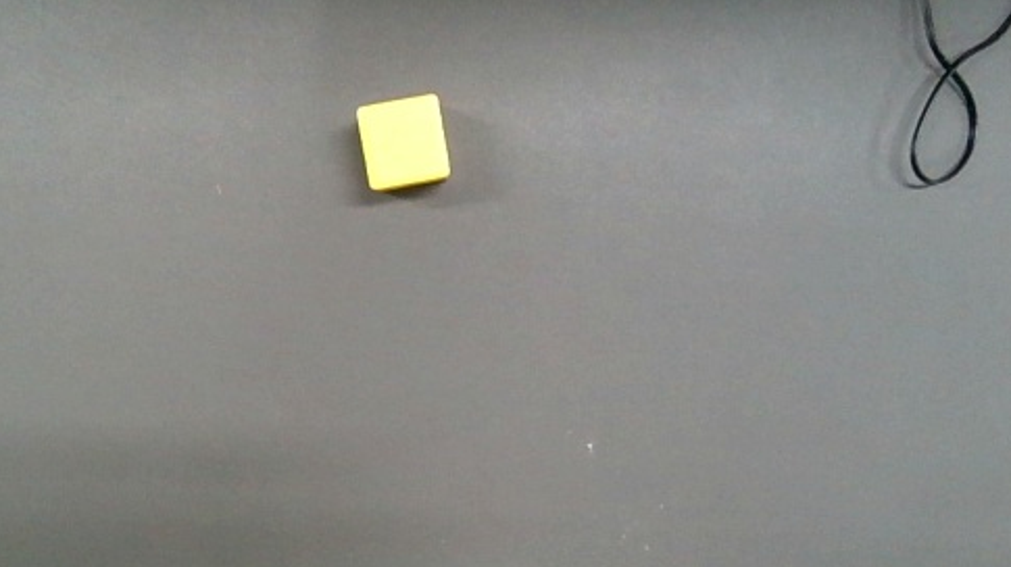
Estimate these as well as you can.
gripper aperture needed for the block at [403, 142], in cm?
5 cm
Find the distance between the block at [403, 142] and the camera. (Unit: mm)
487 mm
